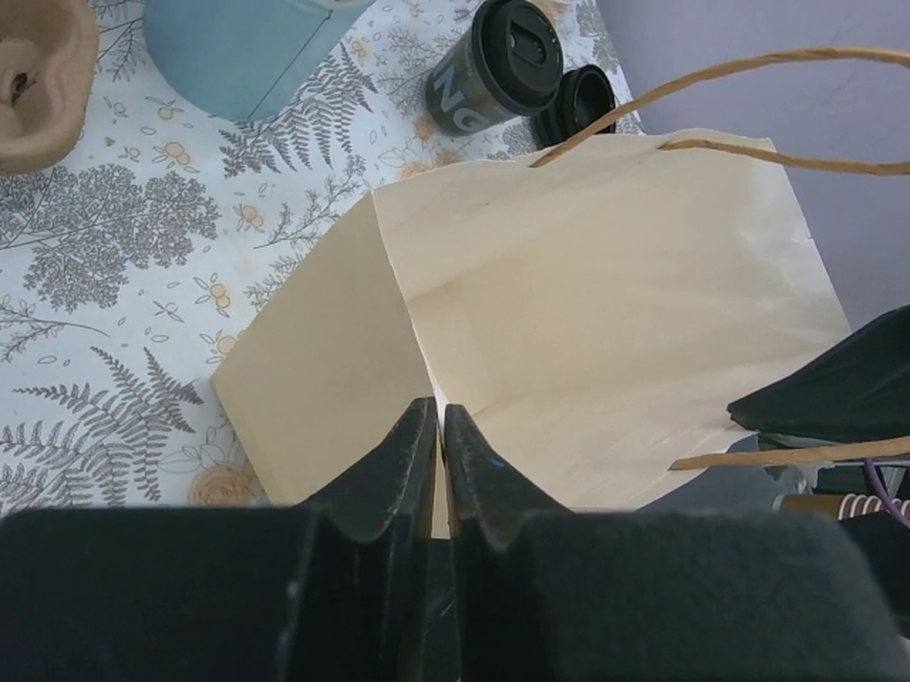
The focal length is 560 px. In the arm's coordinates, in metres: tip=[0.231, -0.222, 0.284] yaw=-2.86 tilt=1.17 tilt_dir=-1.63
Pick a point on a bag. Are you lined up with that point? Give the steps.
Bag: at (649, 262)
Going straight down, the gripper lands at: (190, 429)
Offset right in the picture ≈ 0.185 m
Offset up in the picture ≈ 0.094 m
Picture right, in the arm's axes = (cos(yaw), sin(yaw)) = (cos(-2.86), sin(-2.86)) = (-0.961, -0.278)
Picture up, in the arm's axes = (-sin(yaw), cos(yaw)) = (0.278, -0.961)
Move = offset right × picture right + offset up × picture up = 0.185 × (-0.961, -0.278) + 0.094 × (0.278, -0.961) = (-0.152, -0.142) m
New position = tip + move = (0.231, -0.222) + (-0.152, -0.142) = (0.079, -0.364) m
Length of the move = √((-0.152)² + (-0.142)²) = 0.208 m
Lined up (within 0.02 m)? 0.208 ≥ 0.02, so no
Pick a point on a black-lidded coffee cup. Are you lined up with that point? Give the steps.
Black-lidded coffee cup: at (501, 71)
Going straight down, the gripper lands at: (190, 429)
Offset right in the picture ≈ 0.168 m
Offset up in the picture ≈ 0.264 m
Picture right, in the arm's axes = (cos(yaw), sin(yaw)) = (cos(-2.86), sin(-2.86)) = (-0.961, -0.278)
Picture up, in the arm's axes = (-sin(yaw), cos(yaw)) = (0.278, -0.961)
Move = offset right × picture right + offset up × picture up = 0.168 × (-0.961, -0.278) + 0.264 × (0.278, -0.961) = (-0.088, -0.300) m
New position = tip + move = (0.231, -0.222) + (-0.088, -0.300) = (0.143, -0.522) m
Length of the move = √((-0.088)² + (-0.300)²) = 0.313 m
Lined up (within 0.02 m)? 0.313 ≥ 0.02, so no
